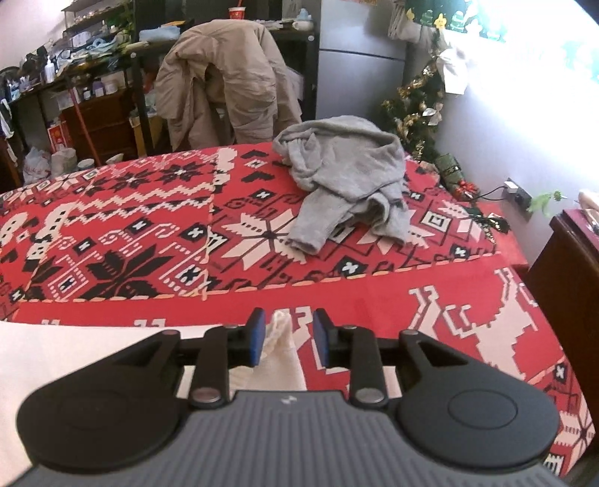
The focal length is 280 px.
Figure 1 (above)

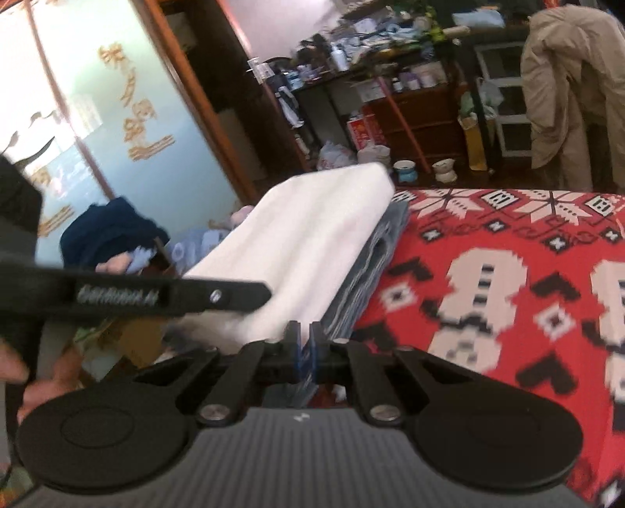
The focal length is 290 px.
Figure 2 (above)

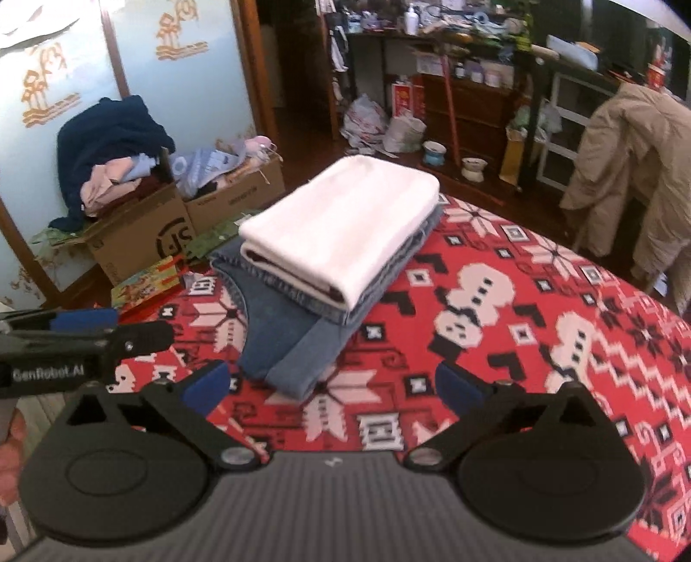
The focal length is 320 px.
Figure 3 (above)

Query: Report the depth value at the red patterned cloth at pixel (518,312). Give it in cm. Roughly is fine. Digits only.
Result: 31
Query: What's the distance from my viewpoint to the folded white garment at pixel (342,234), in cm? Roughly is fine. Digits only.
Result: 32
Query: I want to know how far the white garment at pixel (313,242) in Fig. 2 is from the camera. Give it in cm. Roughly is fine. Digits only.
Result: 20
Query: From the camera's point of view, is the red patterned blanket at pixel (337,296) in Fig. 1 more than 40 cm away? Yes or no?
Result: no
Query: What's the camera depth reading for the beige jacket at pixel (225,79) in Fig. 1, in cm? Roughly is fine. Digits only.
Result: 81
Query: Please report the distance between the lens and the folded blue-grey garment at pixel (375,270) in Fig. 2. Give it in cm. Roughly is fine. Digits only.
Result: 23
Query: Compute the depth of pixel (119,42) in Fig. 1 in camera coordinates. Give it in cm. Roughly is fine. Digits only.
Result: 108
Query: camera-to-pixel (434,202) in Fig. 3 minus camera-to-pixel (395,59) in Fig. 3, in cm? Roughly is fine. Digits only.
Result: -138
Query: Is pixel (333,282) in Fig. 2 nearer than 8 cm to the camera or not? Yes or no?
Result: no
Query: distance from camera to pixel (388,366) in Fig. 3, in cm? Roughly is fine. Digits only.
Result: 29
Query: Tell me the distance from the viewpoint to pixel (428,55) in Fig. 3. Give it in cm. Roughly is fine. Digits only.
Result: 132
